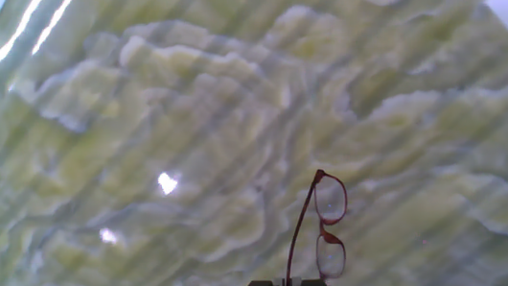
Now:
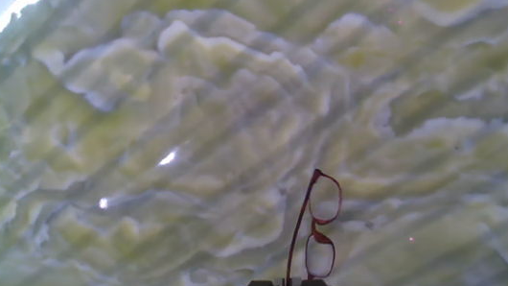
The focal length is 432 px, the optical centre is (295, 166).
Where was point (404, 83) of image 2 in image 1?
[357, 65]
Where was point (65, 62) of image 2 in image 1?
[37, 90]
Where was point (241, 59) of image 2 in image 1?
[199, 64]
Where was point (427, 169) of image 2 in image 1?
[394, 147]
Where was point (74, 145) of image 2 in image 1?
[55, 169]
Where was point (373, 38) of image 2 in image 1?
[320, 26]
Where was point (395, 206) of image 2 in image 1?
[370, 189]
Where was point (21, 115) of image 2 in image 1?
[2, 147]
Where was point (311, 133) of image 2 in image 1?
[276, 127]
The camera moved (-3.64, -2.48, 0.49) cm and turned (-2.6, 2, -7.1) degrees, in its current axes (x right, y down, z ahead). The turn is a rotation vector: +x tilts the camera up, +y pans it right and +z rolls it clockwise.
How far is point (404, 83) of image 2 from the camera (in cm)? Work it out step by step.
Match in image 1: (357, 65)
Lens distortion: small
Corrected for the turn = (357, 65) rotated by (2.6, -2, 7.1) degrees = (356, 52)
Shift in x = 356 − 404 = -48 px
Pixels from centre = 356 − 295 = 61 px
Depth = (focal length × move right − pixels from centre × move ahead) ÷ shift = (432 × (-3.64) − 61 × 0.49) ÷ (-48) = (-1572.48 − 29.89) ÷ (-48) = -1602.37 ÷ (-48) = 33.4 cm
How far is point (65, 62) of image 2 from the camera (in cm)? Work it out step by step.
Match in image 1: (37, 90)
Lens distortion: small
Corrected for the turn = (37, 90) rotated by (2.6, -2, 7.1) degrees = (26, 34)
Shift in x = 26 − 65 = -39 px
Pixels from centre = 26 − 295 = -269 px
Depth = (focal length × move right − pixels from centre × move ahead) ÷ shift = (432 × (-3.64) − (-269) × 0.49) ÷ (-39) = (-1572.48 − (-131.81)) ÷ (-39) = -1440.67 ÷ (-39) = 36.9 cm
